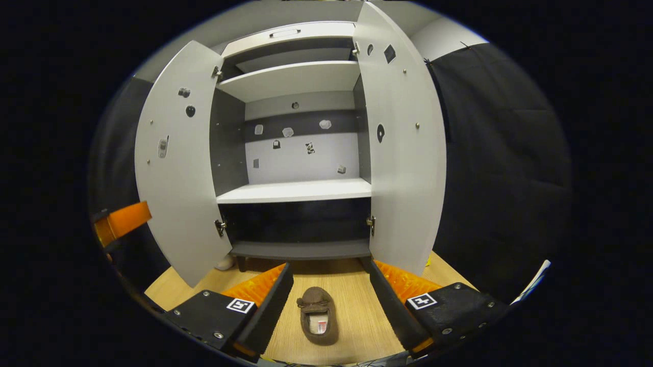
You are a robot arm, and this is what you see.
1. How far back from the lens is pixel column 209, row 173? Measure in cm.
40.4 cm
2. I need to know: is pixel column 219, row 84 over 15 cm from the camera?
yep
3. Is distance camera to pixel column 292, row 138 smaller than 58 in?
yep
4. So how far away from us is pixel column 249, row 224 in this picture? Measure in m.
0.660 m
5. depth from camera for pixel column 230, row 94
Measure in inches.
18.5 in
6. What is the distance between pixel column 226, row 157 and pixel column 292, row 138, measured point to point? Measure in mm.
299 mm
